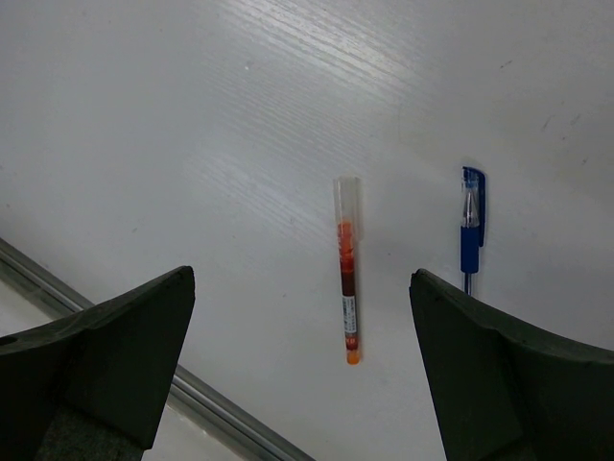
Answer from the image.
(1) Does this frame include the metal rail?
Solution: yes
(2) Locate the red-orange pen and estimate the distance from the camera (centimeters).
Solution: (x=345, y=284), 26 centimeters
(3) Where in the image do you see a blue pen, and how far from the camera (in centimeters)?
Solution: (x=471, y=230), 23 centimeters
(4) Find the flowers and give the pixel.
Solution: No flowers in view, so I can't say.
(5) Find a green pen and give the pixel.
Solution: I don't see the green pen anywhere in the frame.
